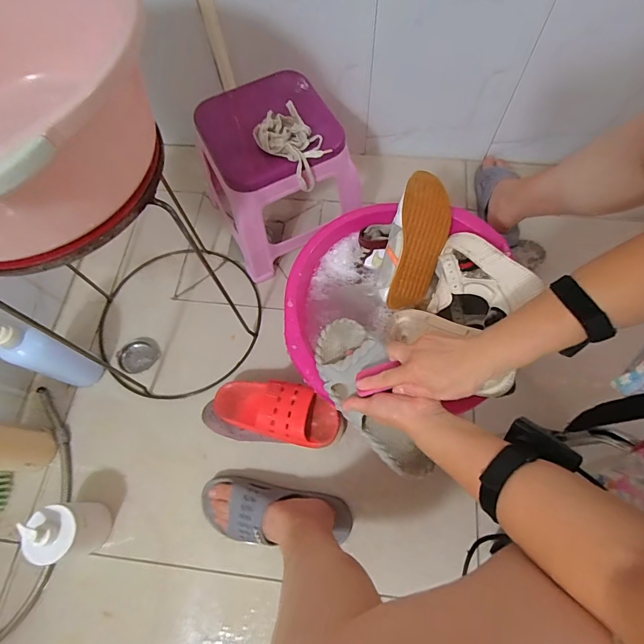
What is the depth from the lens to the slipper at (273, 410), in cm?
67.2
